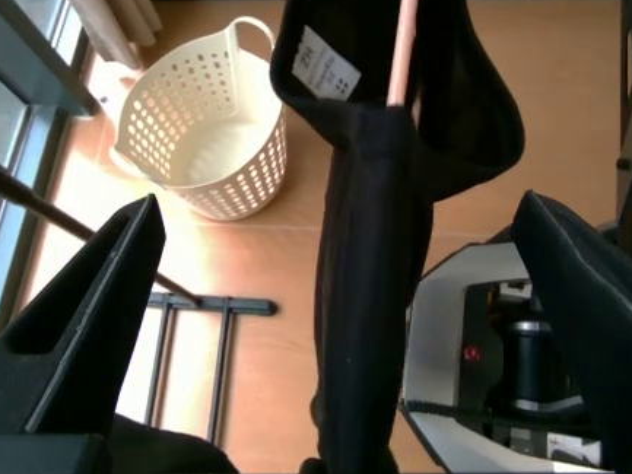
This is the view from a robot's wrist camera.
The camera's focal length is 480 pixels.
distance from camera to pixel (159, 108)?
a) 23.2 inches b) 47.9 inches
b) 47.9 inches
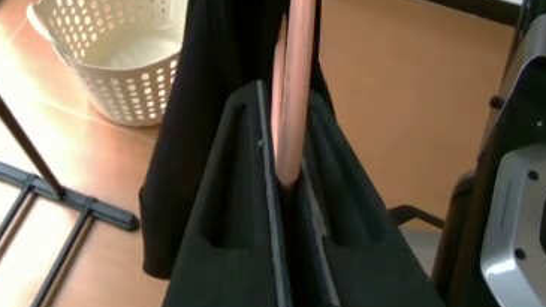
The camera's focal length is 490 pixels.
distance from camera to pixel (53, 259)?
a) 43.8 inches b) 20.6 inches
a) 43.8 inches
